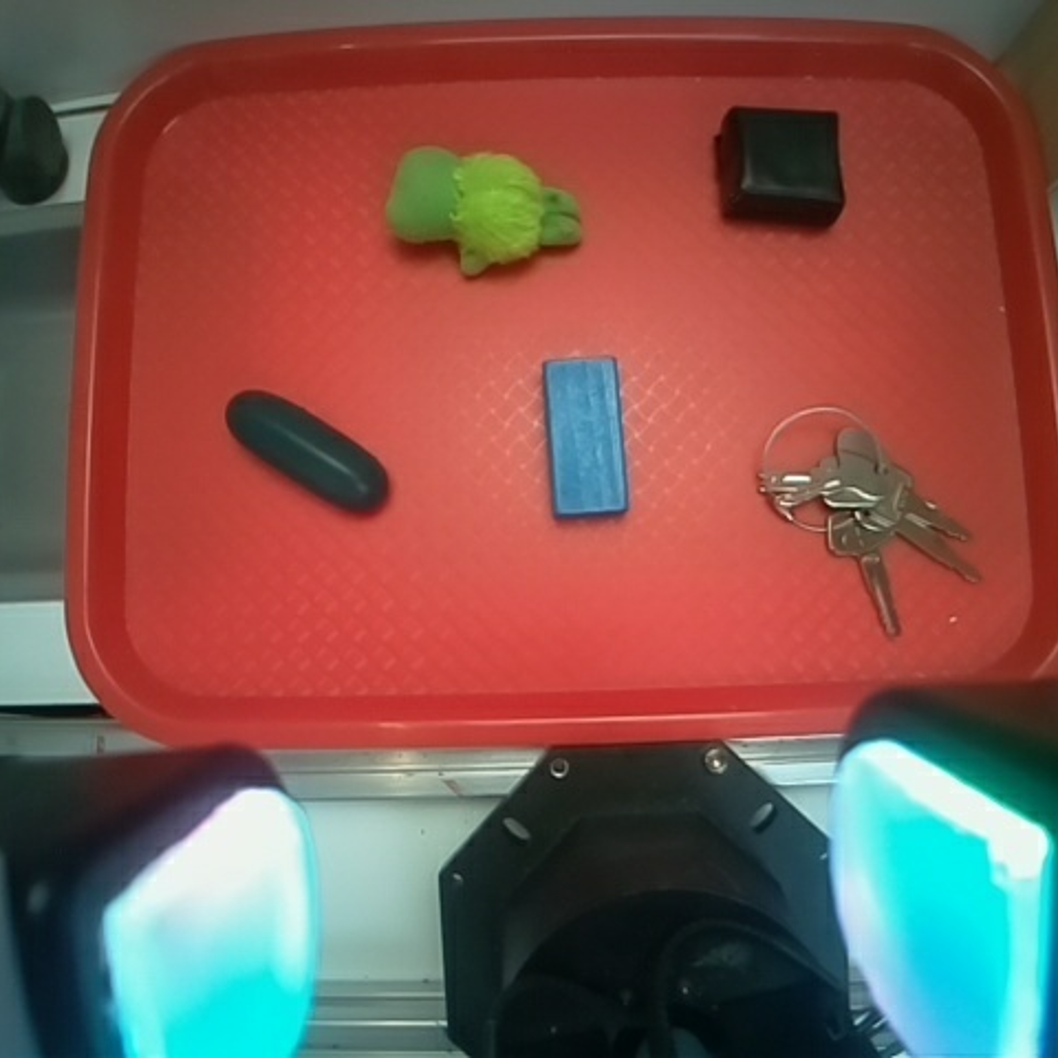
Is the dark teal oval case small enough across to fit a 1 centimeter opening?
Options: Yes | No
No
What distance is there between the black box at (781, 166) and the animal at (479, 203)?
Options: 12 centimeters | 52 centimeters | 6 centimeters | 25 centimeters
12 centimeters
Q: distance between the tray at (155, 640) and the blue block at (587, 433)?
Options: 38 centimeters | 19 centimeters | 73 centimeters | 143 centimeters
19 centimeters
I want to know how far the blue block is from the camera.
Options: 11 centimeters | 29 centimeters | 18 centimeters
29 centimeters
